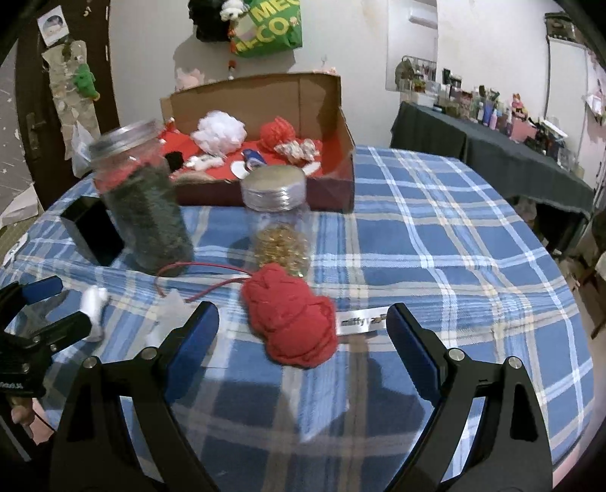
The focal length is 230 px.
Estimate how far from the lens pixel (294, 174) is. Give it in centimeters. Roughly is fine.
Its depth is about 14 centimeters.
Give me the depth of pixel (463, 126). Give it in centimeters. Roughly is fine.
Its depth is about 63 centimeters.
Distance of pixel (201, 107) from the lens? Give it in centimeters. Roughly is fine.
It's about 39 centimeters away.
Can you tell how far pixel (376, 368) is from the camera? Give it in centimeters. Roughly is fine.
The depth is 12 centimeters.
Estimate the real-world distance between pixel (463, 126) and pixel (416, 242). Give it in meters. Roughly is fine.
The distance is about 0.77 meters.
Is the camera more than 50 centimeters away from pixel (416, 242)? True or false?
False
